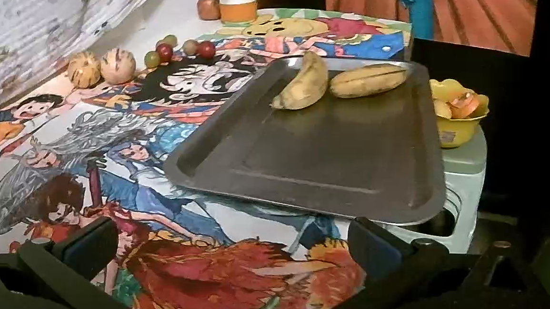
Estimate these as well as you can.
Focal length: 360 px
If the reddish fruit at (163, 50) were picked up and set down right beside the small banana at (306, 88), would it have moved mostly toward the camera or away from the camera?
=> Toward the camera.
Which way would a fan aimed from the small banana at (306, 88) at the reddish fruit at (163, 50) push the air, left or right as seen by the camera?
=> Left.
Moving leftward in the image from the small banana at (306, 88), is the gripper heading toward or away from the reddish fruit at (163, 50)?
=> Toward.
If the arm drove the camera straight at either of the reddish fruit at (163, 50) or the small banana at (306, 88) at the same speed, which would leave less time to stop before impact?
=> The small banana.
